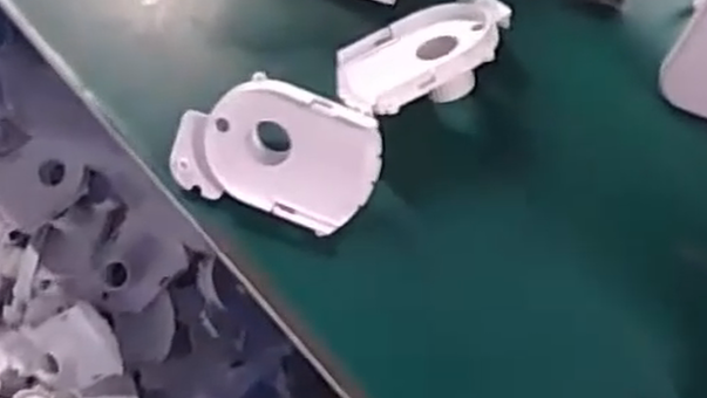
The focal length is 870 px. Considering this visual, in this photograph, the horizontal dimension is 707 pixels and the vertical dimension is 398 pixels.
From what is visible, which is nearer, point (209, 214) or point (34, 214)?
point (209, 214)

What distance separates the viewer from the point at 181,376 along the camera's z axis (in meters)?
0.771

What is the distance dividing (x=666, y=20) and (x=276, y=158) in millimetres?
246

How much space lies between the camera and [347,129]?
1.435 ft

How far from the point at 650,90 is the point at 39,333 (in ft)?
1.888

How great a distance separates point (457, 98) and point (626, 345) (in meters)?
0.160

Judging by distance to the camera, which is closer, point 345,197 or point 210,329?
point 345,197

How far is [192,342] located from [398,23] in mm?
405

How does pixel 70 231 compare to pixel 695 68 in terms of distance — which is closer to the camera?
pixel 695 68

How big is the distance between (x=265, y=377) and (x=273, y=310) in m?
0.148

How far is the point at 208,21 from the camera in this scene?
0.517 meters

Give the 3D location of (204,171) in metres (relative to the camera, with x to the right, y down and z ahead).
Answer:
(-0.078, -0.014, 0.457)

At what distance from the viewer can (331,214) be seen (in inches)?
17.96

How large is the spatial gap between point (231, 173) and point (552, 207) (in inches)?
6.90

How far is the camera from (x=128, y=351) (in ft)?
2.443

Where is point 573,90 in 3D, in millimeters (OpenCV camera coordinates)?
(122, -60, 481)

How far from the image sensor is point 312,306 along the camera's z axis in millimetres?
458

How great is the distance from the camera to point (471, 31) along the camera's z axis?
46.6 centimetres

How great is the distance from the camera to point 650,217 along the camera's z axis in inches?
18.35

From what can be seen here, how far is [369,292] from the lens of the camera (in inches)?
18.40

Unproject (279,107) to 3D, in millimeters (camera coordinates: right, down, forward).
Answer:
(-38, -47, 444)
